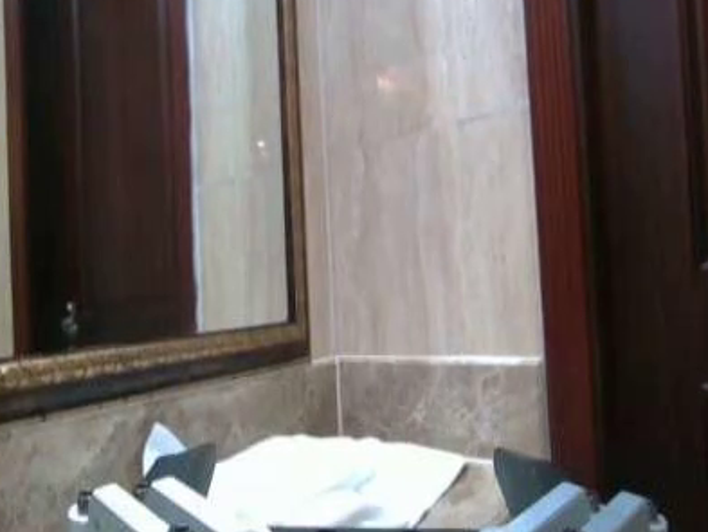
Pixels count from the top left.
Of the spot at pixel x=631, y=354 and the spot at pixel x=58, y=242, the one in front from the camera's view is the spot at pixel x=631, y=354.
In this image, the depth of the towel seen at x=337, y=478 is roughly 0.73 m.
Between the spot at pixel x=87, y=406 and the spot at pixel x=402, y=343, the greater distance from the camera belongs to the spot at pixel x=402, y=343.
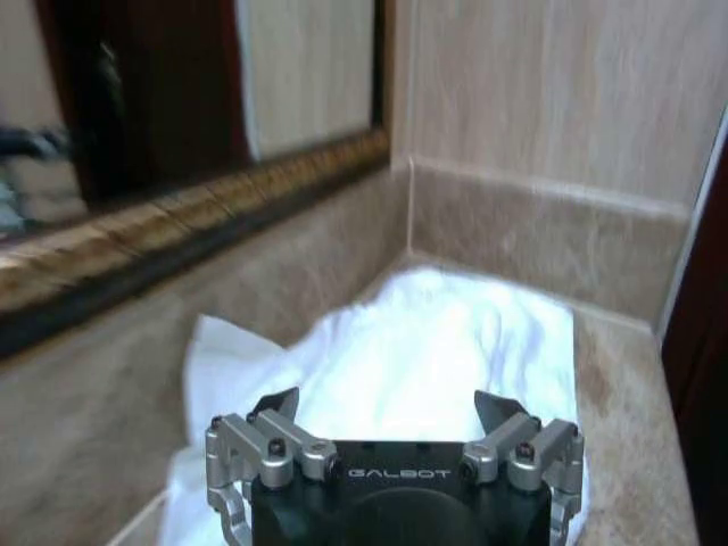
Of the spot at pixel x=163, y=453 and the spot at pixel x=547, y=129, the one in front from the camera's view is the spot at pixel x=163, y=453.
In this image, the depth of the spot at pixel x=499, y=258 is roughly 0.57 m.
Between the spot at pixel x=200, y=297 and the spot at pixel x=549, y=38, the greater distance from the camera belongs to the spot at pixel x=549, y=38.
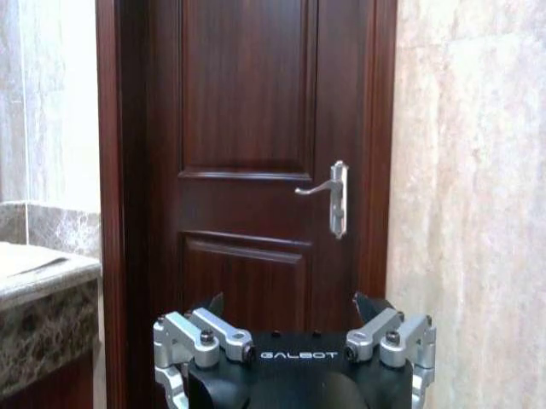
Of the spot at pixel x=249, y=55 and the spot at pixel x=529, y=317, the one in front from the camera's view is the spot at pixel x=529, y=317.
In this image, the depth of the door seen at x=247, y=128 is roughly 0.79 m.
Between the spot at pixel x=106, y=353 and the spot at pixel x=403, y=294, the greater distance from the camera belongs to the spot at pixel x=106, y=353.
